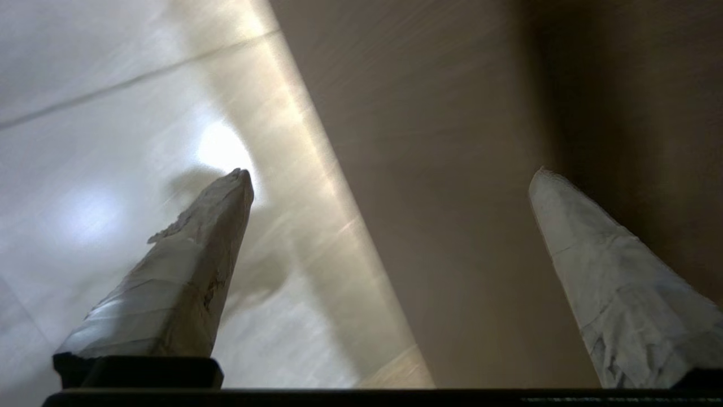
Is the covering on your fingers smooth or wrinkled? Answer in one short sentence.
The pale covering on your fingers is wrinkled and worn.
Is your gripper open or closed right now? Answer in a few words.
It is open.
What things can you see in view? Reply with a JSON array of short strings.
["left gripper finger", "right gripper finger", "shiny pale tiled surface", "plain brown surface"]
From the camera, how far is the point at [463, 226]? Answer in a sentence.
The camera is 0.190m from the point at [463, 226].
